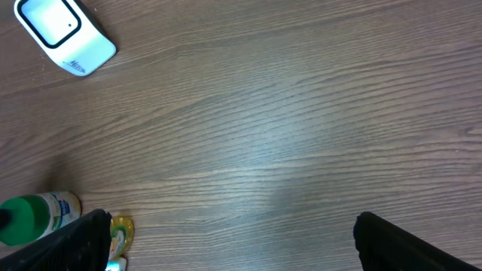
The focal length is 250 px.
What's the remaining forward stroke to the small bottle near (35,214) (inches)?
7.3 in
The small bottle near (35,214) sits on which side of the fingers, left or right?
Left
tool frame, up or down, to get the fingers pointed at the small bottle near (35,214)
Down
